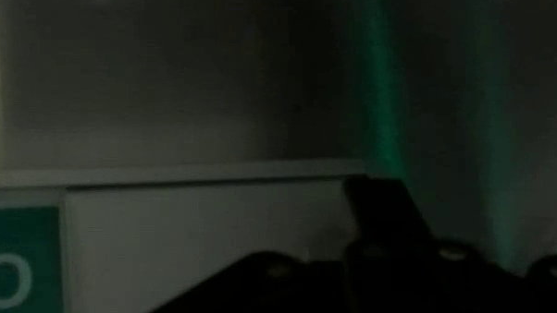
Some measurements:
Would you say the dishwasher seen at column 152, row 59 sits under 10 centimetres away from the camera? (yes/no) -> no
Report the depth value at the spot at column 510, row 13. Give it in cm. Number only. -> 25.3
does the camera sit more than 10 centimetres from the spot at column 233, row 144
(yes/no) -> yes
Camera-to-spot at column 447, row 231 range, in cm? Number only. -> 19.0
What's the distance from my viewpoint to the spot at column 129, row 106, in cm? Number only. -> 18.0
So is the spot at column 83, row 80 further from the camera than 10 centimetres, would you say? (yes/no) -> yes
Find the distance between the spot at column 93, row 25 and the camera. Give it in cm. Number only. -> 19.1
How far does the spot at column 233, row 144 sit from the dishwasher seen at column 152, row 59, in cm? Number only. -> 3.5
